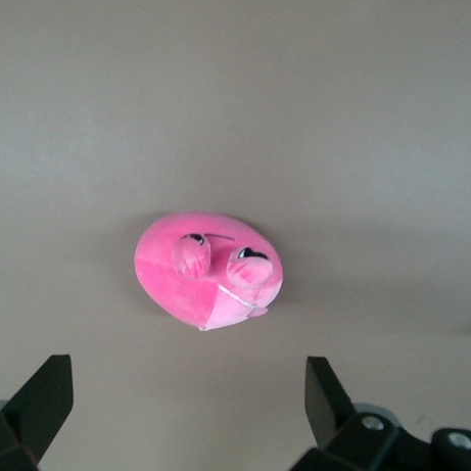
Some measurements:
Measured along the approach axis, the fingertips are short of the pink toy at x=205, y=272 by 10.3in.
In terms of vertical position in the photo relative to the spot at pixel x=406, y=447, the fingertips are further up.
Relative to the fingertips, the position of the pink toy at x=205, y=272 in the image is higher.
